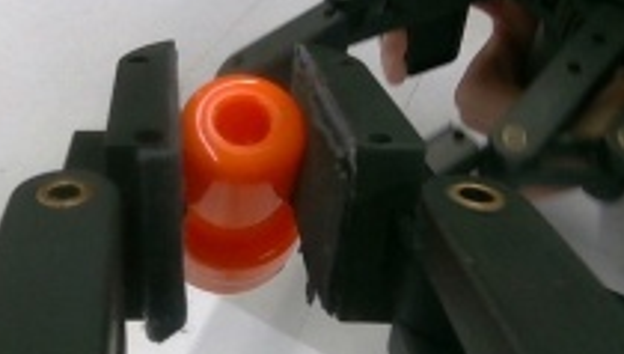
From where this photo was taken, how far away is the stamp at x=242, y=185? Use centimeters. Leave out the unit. 9.7
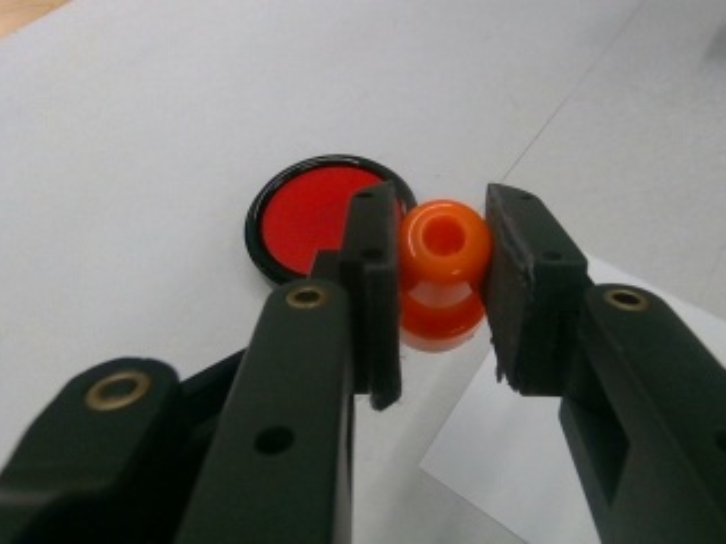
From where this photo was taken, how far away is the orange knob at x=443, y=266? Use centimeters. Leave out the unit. 10.0
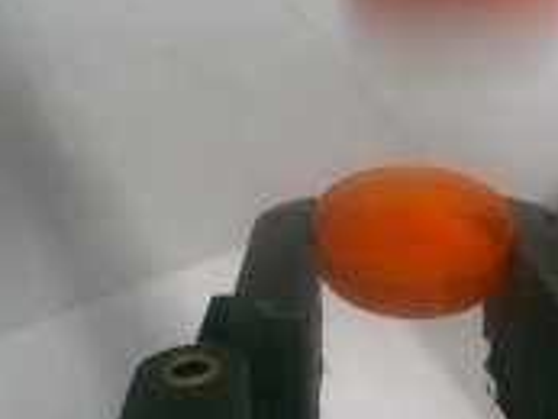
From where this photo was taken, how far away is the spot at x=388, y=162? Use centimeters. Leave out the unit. 21.0
